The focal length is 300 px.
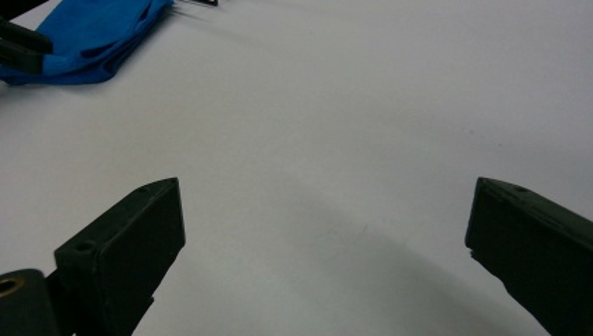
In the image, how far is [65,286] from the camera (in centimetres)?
6.0

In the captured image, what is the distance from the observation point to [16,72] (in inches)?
12.27

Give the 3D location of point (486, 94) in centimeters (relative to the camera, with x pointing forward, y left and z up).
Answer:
(18.1, -11.5, 4.5)

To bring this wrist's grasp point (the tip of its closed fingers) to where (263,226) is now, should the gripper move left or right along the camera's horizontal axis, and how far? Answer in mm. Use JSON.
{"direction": "left", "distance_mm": 26}

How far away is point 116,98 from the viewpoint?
26.7 cm

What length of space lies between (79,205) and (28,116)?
0.499 ft

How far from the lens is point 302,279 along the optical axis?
5.56 inches

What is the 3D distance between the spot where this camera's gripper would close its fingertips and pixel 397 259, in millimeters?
56

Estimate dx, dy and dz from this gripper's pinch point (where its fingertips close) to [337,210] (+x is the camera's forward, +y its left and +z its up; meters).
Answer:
(0.046, -0.013, -0.014)

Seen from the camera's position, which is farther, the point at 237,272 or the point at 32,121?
the point at 32,121

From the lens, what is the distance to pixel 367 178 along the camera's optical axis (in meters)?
0.165

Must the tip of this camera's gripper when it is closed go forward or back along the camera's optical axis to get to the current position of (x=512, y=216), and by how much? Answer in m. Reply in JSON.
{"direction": "back", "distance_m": 0.037}

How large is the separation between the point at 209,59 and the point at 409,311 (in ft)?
0.814

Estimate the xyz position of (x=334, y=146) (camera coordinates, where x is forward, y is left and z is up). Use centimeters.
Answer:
(18.3, -2.4, 1.4)

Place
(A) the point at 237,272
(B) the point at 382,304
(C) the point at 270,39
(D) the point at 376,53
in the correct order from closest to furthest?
(B) the point at 382,304
(A) the point at 237,272
(D) the point at 376,53
(C) the point at 270,39

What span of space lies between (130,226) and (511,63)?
22.8cm

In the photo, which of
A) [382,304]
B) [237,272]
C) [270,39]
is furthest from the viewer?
[270,39]

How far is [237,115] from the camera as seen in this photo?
219 mm

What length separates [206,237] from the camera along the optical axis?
165 millimetres

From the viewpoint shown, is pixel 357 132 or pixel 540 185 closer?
pixel 540 185

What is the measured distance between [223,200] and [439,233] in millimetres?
116

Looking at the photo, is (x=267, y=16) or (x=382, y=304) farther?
(x=267, y=16)

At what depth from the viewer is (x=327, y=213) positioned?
15.8cm

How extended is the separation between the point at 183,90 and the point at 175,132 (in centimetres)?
4.8

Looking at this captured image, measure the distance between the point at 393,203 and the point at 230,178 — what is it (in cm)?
9.6

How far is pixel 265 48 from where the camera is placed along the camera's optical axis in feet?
0.863

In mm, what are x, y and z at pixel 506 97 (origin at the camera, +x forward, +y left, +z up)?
(177, -124, 42)
